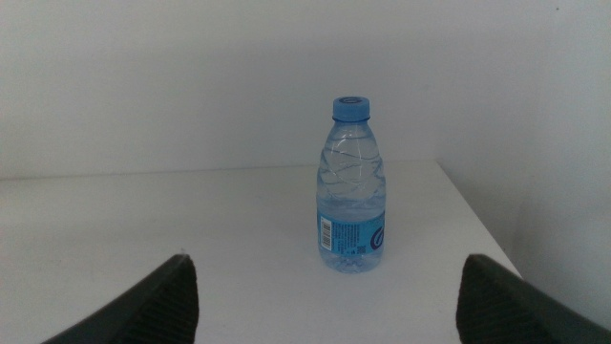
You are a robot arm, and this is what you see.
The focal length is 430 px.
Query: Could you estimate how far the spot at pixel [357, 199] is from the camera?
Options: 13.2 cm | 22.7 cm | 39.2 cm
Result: 39.2 cm
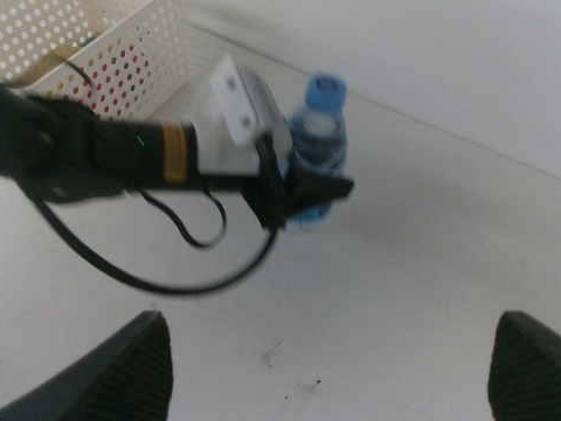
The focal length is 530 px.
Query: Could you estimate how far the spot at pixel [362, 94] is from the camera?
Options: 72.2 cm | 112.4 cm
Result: 72.2 cm
